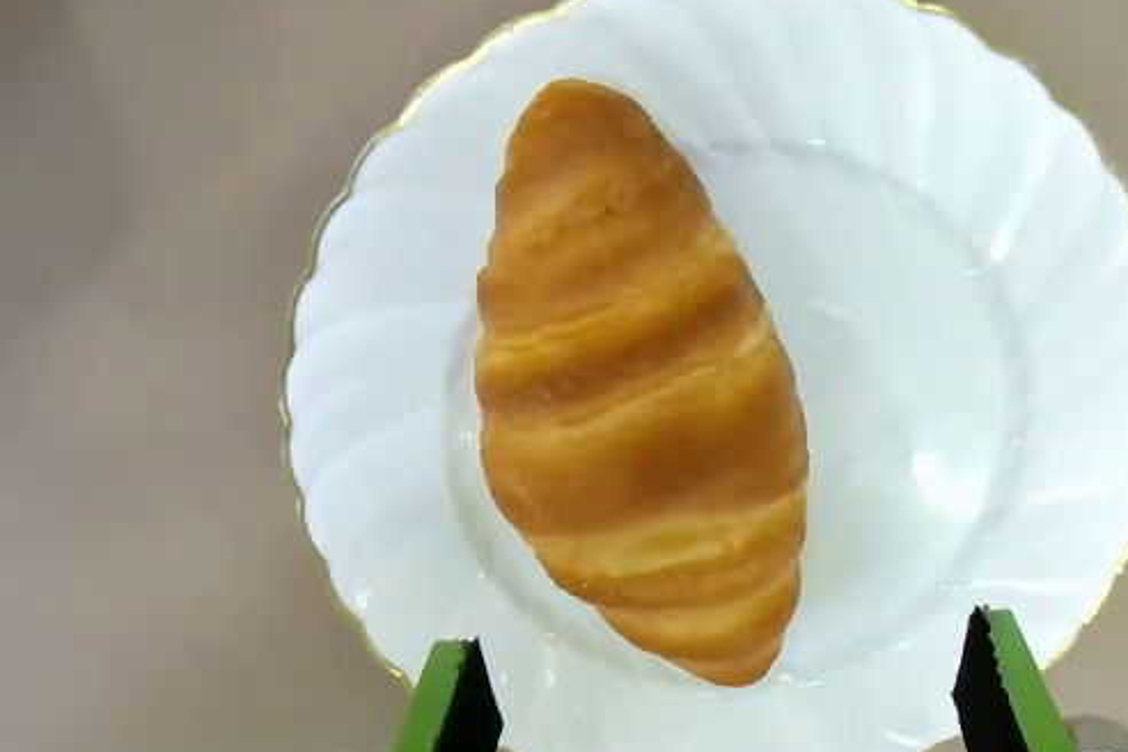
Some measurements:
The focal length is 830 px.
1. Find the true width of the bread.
Roughly 6.3 cm
